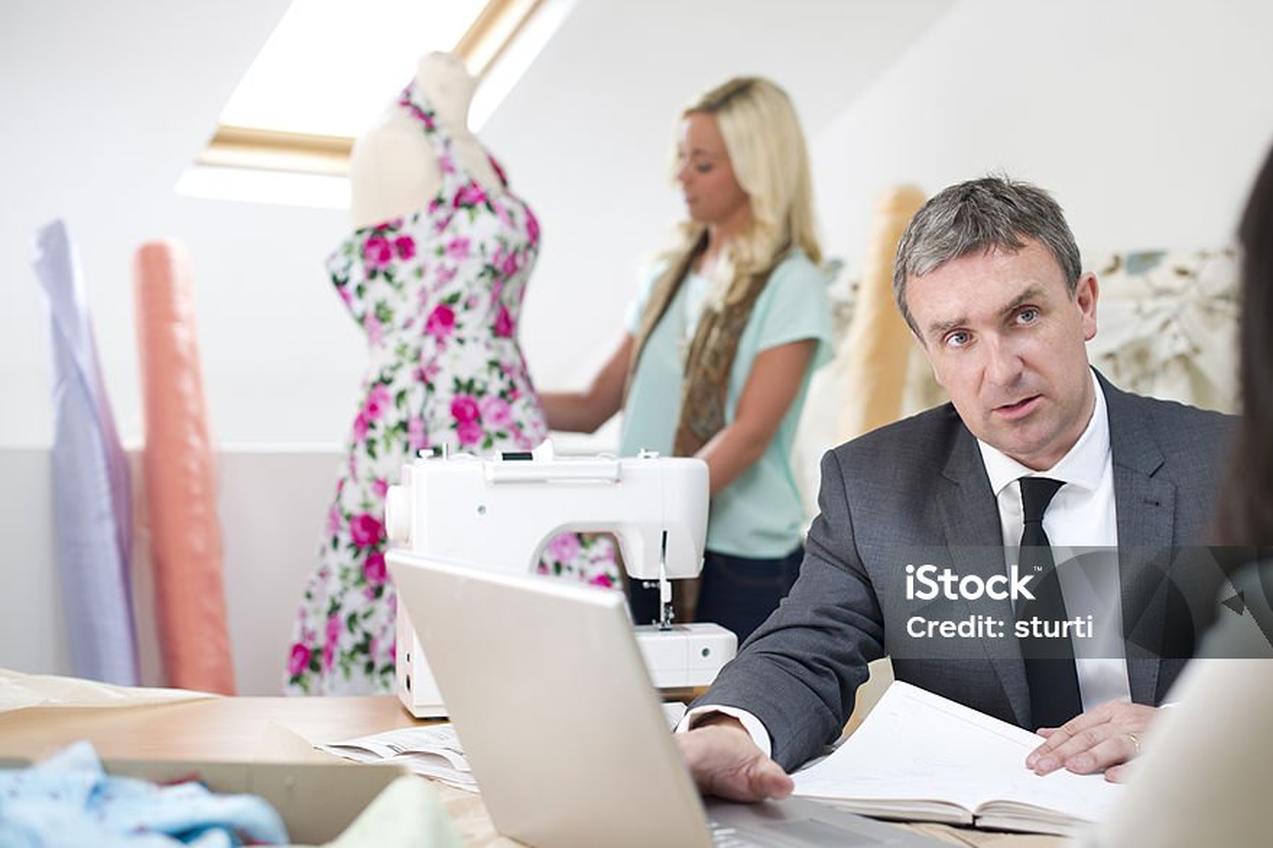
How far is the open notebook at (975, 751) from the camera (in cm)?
117.7
